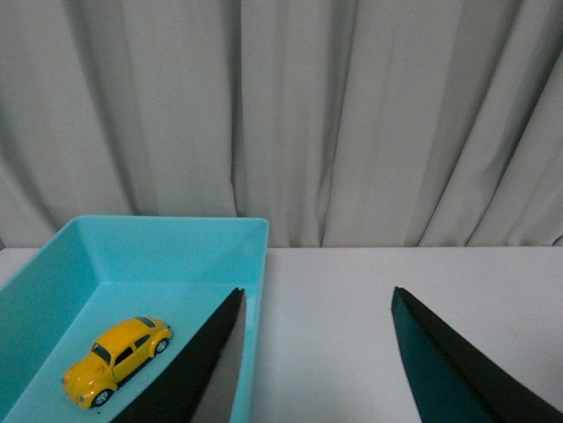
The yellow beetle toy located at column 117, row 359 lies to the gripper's left.
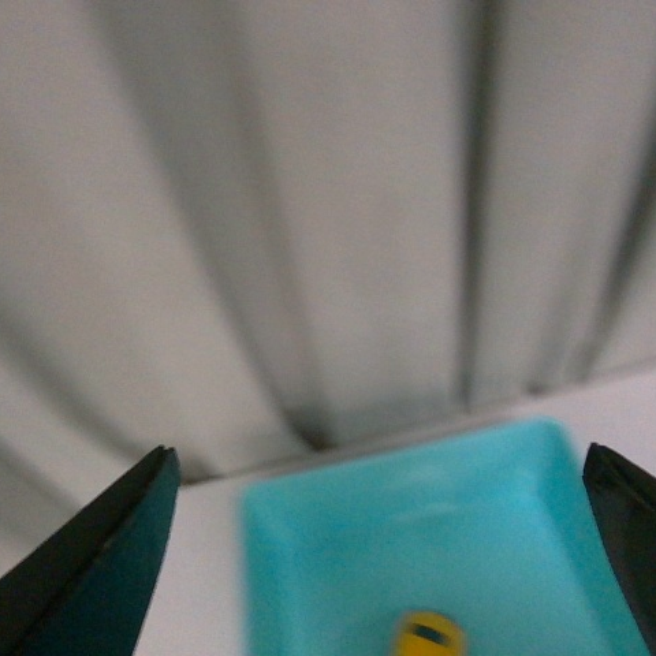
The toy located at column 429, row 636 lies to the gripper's right.
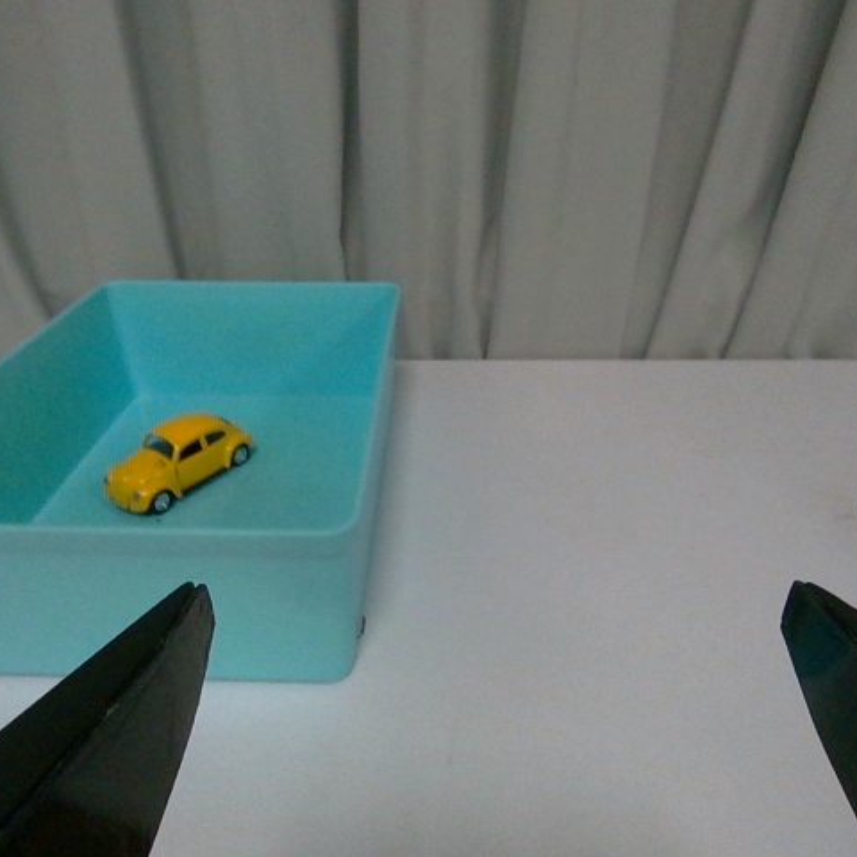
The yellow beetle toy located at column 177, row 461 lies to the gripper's left.
